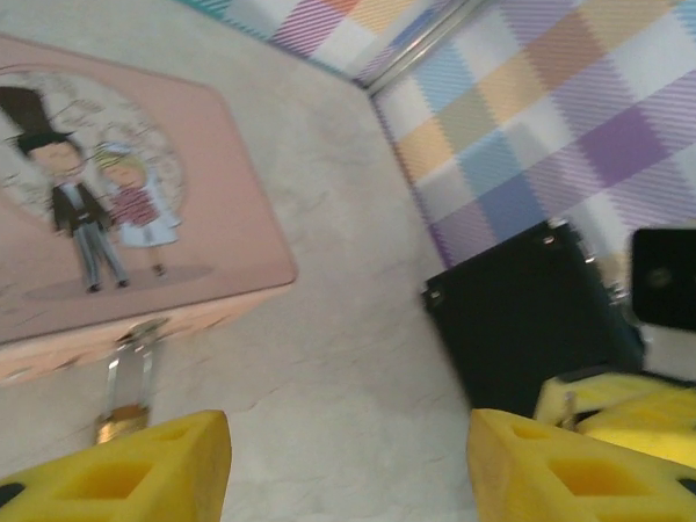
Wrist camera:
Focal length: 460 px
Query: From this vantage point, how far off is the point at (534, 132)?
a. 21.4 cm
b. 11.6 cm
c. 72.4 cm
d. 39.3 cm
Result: c
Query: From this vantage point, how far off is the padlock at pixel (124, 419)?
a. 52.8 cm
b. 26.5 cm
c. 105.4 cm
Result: b
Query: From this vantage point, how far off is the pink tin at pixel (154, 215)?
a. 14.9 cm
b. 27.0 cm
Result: b
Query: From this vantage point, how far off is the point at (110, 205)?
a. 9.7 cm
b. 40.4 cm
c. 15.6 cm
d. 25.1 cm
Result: d
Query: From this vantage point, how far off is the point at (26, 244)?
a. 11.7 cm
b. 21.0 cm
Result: b
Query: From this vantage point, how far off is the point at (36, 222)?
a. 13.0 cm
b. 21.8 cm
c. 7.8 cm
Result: b
